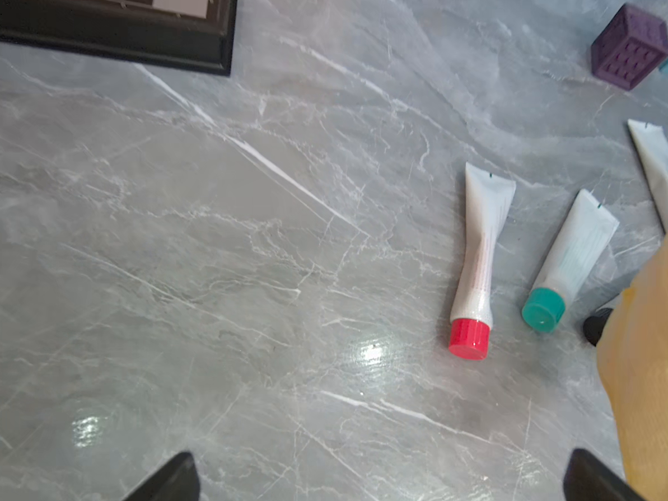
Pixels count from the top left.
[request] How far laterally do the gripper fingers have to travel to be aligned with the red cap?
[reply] right 5.5 cm
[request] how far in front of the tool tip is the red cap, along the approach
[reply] about 14.2 cm
